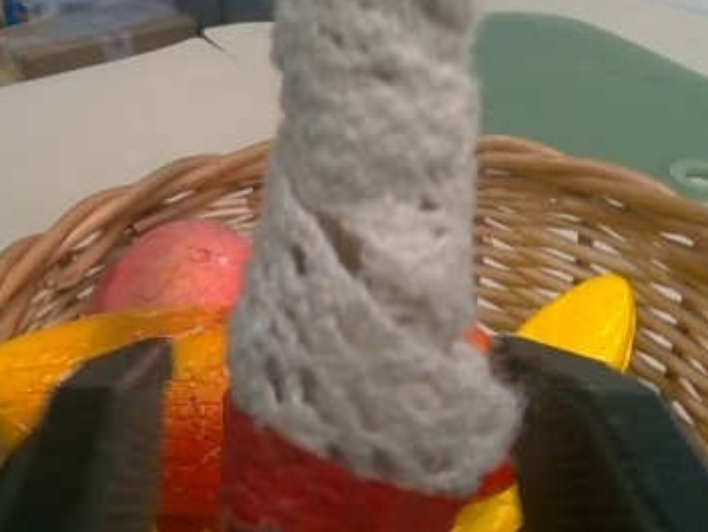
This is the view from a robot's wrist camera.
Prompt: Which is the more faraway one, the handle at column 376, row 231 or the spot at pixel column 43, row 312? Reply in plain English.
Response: The spot at pixel column 43, row 312 is further.

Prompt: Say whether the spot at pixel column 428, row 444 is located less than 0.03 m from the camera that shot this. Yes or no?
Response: no

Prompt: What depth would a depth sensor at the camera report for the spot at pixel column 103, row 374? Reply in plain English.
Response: About 0.085 m from the camera.

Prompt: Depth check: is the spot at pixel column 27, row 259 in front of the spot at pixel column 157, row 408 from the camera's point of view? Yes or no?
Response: no

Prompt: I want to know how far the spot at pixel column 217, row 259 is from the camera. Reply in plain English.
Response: The depth is 0.208 m.

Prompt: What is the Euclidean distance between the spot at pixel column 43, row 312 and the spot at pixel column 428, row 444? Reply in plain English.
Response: roughly 0.164 m

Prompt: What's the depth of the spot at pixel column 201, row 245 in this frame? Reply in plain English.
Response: 0.210 m or so.

